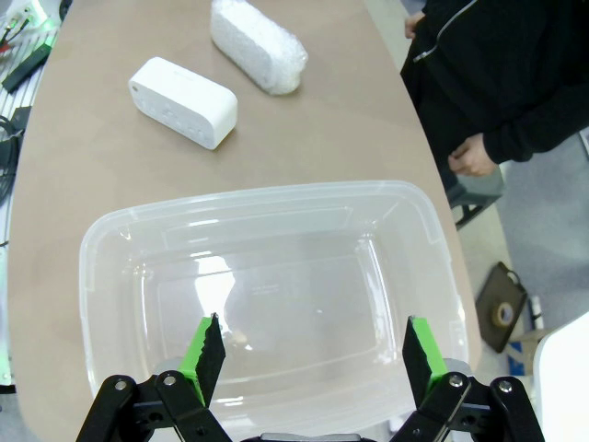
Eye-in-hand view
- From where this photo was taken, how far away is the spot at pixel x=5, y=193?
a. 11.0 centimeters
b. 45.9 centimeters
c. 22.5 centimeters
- b
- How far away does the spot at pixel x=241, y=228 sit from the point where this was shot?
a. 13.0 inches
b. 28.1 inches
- a
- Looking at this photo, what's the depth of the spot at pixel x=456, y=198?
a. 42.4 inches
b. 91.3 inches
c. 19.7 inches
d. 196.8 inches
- a
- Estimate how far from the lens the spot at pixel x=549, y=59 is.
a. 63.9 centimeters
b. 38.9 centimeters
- b
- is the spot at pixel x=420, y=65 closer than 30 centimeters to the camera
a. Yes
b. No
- b
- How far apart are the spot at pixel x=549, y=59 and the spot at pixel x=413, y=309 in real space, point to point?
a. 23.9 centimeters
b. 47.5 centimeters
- b
